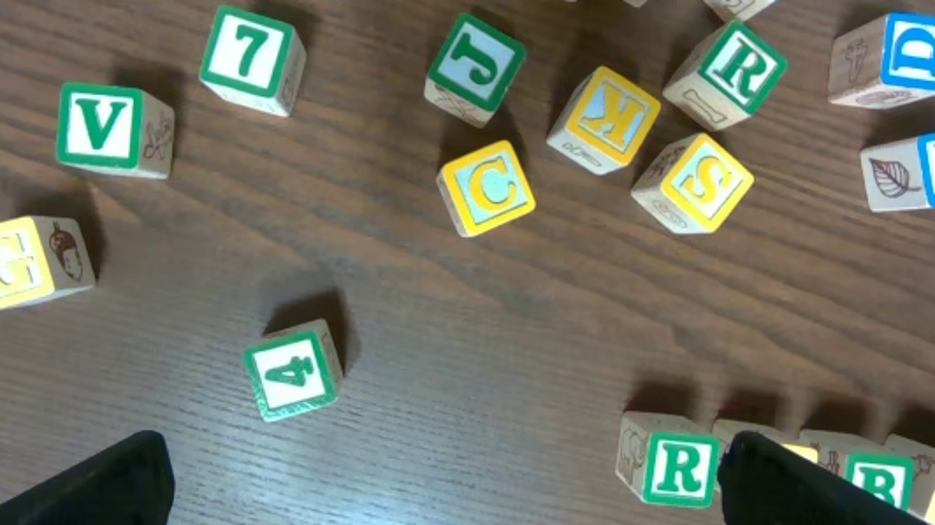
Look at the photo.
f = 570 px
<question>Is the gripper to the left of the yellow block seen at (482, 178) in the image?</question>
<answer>Yep.</answer>
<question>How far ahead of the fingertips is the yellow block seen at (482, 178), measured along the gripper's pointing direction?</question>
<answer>Around 5.7 inches.</answer>
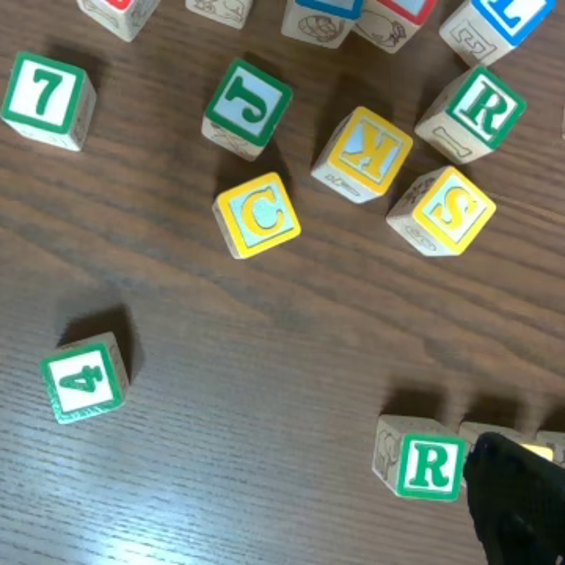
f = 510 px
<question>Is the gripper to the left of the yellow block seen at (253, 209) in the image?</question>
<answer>Yep.</answer>
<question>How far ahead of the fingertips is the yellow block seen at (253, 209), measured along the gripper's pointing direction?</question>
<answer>Around 5.6 inches.</answer>
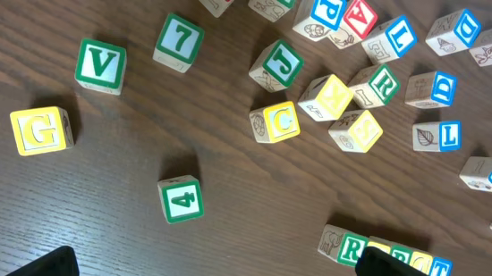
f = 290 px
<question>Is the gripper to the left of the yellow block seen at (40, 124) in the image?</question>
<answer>Nope.</answer>
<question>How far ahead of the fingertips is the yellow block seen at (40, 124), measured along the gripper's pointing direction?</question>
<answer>Around 4.6 inches.</answer>
